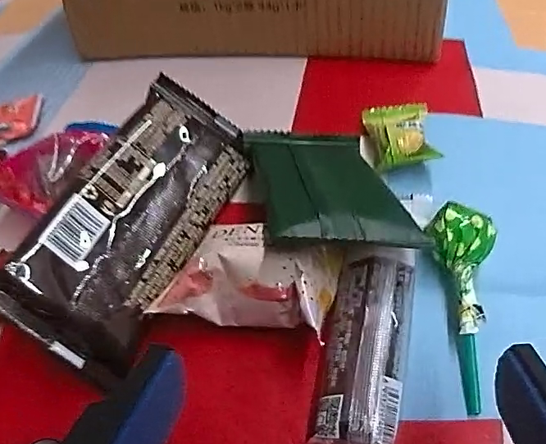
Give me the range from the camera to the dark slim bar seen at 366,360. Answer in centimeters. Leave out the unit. 14.6
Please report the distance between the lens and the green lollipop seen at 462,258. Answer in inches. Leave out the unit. 6.5
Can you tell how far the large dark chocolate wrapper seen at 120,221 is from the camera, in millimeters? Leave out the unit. 178
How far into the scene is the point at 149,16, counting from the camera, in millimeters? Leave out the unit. 278
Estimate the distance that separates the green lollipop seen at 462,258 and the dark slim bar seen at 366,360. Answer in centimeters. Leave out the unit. 5.1
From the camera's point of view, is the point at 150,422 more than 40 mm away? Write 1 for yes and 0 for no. 1
